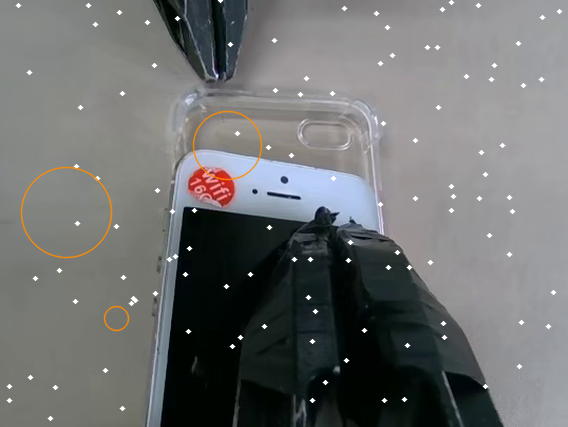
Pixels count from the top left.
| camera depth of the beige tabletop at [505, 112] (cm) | 12.8 |
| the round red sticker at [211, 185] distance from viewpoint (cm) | 9.8 |
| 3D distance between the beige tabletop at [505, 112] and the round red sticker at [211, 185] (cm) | 9.4 |
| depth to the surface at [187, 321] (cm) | 9.1 |
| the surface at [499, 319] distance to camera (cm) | 11.6 |
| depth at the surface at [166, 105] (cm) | 11.2 |
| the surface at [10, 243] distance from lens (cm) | 9.8 |
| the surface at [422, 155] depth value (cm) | 12.3 |
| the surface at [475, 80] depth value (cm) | 12.9 |
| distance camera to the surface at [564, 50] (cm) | 13.5 |
